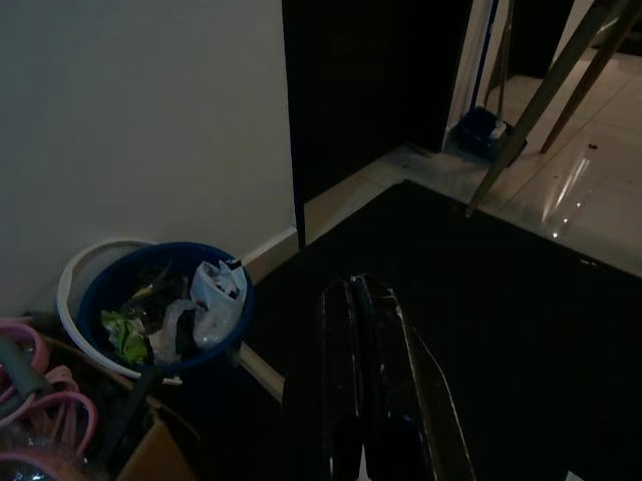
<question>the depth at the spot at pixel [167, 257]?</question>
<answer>The depth is 80.4cm.</answer>
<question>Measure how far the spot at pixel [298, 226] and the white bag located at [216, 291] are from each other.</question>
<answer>Around 46.0cm, point to point.</answer>
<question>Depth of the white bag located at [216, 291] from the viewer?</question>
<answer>The depth is 75.1cm.</answer>
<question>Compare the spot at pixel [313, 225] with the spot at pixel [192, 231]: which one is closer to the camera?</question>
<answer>The spot at pixel [192, 231] is closest.</answer>
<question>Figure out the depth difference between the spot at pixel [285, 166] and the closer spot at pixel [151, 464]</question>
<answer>That's about 49.7cm.</answer>
